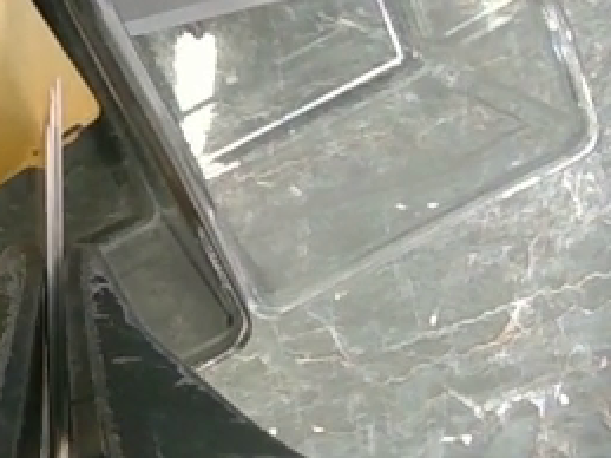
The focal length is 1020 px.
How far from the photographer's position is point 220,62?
25.6cm

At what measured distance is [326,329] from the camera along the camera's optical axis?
29.6 cm

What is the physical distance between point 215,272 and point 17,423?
120mm

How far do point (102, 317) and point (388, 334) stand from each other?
19.9 centimetres

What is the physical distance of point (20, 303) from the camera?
113 mm

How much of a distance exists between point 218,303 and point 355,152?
8.5cm

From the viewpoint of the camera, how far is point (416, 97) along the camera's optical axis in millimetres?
279

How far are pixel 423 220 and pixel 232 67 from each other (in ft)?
0.235

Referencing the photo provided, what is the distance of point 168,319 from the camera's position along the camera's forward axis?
0.211 m

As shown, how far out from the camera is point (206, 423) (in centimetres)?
8.6

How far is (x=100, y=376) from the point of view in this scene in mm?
94

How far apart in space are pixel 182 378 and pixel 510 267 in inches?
8.79

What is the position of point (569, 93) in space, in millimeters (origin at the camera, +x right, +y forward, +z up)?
(68, 294, 37)

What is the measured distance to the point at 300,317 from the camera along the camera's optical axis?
0.958 feet

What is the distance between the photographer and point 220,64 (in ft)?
0.841

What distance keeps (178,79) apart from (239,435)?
17.9cm

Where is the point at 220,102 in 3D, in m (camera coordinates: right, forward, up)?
(-0.022, 0.260, 0.032)

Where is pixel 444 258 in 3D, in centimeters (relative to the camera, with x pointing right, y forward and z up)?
(3.6, 30.0, -0.8)
